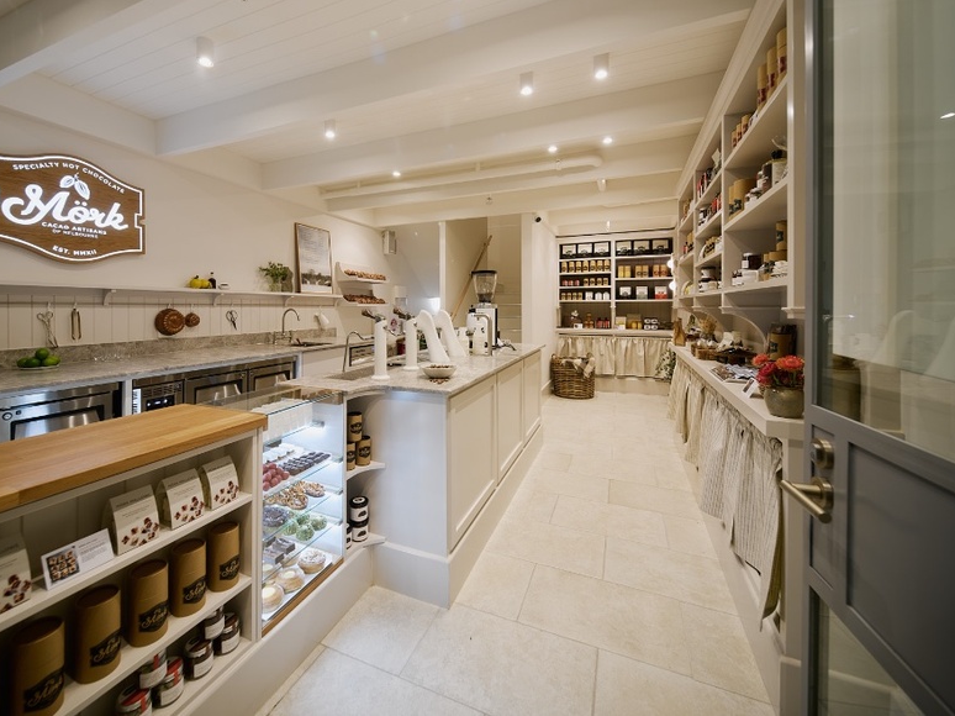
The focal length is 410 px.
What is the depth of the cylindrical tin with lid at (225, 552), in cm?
131.2
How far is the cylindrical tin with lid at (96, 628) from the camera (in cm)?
98.9
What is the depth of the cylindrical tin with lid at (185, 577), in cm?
121.1
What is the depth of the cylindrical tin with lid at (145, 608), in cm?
109.9
